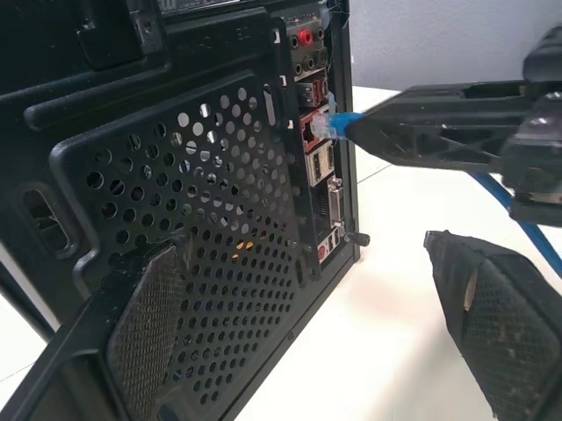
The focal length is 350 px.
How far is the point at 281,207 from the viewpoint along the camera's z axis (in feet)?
0.606

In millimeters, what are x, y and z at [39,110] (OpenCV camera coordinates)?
(-64, -27, 91)

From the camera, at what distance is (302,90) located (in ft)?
0.611

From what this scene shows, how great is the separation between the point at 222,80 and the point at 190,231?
61 millimetres

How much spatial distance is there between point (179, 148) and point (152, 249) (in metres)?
0.051

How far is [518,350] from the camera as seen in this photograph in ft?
0.202

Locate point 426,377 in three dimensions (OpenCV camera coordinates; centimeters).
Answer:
(8.1, 9.3, 19.3)

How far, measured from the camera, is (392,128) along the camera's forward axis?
0.456 ft

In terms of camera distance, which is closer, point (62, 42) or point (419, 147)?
point (62, 42)

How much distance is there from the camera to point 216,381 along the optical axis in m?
0.175

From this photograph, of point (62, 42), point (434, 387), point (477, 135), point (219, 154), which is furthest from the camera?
point (434, 387)

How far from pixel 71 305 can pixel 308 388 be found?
144 mm

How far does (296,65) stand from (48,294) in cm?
14.3

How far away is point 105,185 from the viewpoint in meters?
0.106

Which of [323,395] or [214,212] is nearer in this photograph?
[214,212]

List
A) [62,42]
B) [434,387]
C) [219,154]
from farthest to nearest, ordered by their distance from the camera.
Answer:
[434,387], [219,154], [62,42]

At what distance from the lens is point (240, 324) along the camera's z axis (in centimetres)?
17.7

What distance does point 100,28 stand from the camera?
9.8 cm

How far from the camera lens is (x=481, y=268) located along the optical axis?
72 millimetres

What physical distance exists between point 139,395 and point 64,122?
75mm

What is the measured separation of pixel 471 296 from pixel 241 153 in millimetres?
107

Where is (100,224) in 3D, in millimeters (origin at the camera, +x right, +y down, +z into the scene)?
(-56, 4, 107)

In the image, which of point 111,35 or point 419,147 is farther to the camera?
point 419,147
